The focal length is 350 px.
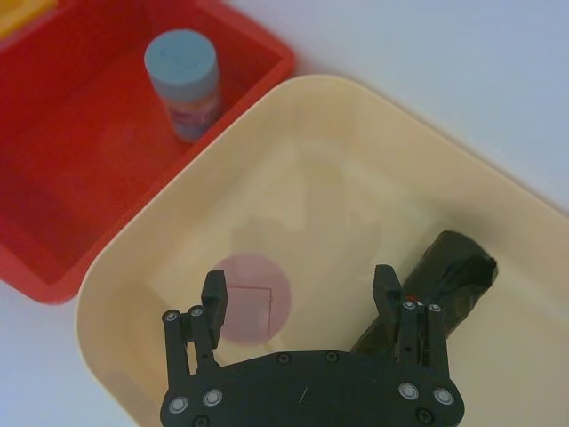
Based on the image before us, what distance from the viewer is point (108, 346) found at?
7.66 inches

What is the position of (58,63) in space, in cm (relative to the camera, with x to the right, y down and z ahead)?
(-18.8, -12.3, 28.5)

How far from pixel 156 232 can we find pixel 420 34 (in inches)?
8.09

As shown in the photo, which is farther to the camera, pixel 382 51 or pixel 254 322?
pixel 254 322

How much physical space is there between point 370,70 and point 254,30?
0.096 metres

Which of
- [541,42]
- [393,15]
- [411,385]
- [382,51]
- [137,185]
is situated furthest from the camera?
[137,185]

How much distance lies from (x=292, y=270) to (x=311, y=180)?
3.20 inches

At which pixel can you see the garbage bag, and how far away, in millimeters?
(444, 275), 246 millimeters

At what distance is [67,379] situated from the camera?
0.243 m

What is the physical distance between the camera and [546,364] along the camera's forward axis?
10.51 inches

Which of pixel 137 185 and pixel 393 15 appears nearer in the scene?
pixel 393 15

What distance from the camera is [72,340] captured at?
249 millimetres

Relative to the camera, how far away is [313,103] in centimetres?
27.3

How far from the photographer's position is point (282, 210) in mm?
296

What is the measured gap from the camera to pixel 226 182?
269 mm

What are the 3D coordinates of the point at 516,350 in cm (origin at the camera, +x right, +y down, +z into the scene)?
(17.9, 10.7, 26.9)

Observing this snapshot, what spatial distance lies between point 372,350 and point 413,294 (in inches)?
1.95

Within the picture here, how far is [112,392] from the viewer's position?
0.164 meters
